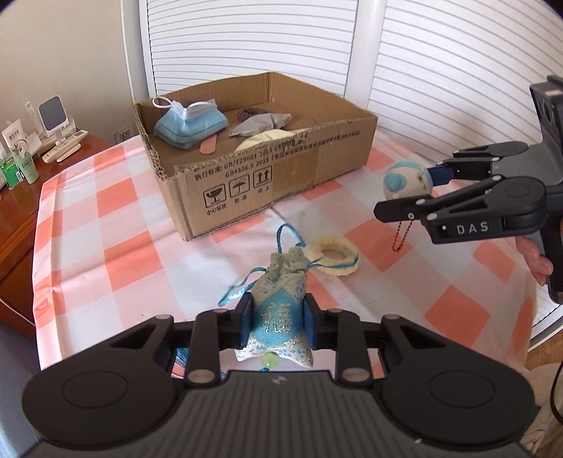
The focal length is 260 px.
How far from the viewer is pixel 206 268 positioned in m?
0.23

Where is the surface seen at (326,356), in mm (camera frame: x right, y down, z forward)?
(35, 87, 175)

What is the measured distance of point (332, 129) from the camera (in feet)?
0.81

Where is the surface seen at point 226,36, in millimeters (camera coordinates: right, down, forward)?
(-133, -519, 524)

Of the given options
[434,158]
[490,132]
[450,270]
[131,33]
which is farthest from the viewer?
[131,33]

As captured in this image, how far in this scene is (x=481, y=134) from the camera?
1.145 ft

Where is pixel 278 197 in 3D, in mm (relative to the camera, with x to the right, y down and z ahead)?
(0, -40, 272)

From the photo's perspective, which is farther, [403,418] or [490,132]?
[490,132]

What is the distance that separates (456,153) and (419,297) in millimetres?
143

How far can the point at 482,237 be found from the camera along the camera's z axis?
11.9cm

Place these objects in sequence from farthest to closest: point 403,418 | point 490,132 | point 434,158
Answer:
point 434,158 → point 490,132 → point 403,418

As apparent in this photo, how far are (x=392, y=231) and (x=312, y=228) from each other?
8.7cm

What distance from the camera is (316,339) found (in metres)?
0.10

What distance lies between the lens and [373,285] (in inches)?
8.61

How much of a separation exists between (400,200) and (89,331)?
0.908 ft

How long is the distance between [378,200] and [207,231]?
0.20 metres

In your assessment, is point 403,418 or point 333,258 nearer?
point 403,418

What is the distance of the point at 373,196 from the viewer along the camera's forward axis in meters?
0.30

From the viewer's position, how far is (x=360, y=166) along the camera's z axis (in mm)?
320

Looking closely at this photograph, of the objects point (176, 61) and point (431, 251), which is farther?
point (176, 61)

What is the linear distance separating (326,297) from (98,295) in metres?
0.20

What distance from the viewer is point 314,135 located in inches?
9.34

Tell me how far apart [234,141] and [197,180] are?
152 mm
